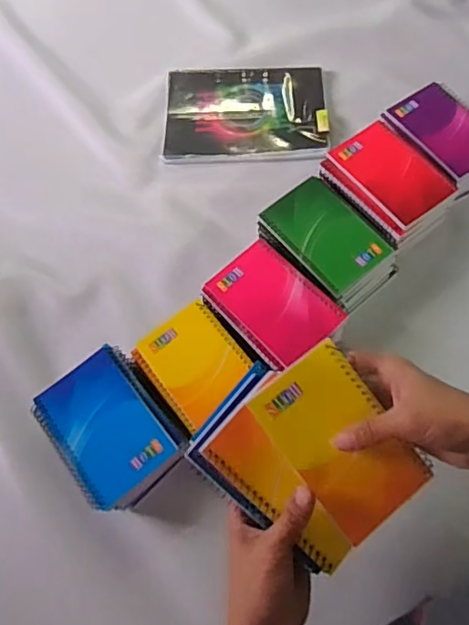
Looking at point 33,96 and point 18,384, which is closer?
point 18,384

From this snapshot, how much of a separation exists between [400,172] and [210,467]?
376 millimetres

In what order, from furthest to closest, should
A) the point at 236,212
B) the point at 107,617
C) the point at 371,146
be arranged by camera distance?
the point at 236,212
the point at 371,146
the point at 107,617

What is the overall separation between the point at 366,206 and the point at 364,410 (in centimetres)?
25.3

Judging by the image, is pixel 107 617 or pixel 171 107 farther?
pixel 171 107

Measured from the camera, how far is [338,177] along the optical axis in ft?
2.005

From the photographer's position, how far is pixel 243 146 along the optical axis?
718 mm

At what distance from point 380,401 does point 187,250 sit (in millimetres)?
330

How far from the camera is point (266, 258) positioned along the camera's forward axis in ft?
1.930

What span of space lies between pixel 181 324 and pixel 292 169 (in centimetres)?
25.7

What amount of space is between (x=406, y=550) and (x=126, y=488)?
0.255 metres

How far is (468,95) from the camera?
0.708 metres

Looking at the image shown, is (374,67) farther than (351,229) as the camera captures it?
Yes

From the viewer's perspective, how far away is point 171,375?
568mm

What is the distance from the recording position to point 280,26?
78.7 centimetres

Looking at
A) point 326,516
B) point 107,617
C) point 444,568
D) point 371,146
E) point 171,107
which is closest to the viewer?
point 326,516

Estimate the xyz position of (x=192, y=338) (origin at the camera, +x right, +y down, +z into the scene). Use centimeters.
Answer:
(-4.1, 2.6, 57.8)

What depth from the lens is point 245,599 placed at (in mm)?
408

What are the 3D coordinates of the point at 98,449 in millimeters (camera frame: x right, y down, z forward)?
(-124, 124, 540)

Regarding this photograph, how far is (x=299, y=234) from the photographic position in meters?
0.588

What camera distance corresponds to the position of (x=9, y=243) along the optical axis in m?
0.697

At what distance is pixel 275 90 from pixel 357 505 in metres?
0.553

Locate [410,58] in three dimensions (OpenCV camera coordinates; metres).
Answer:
(0.244, -0.353, 0.730)
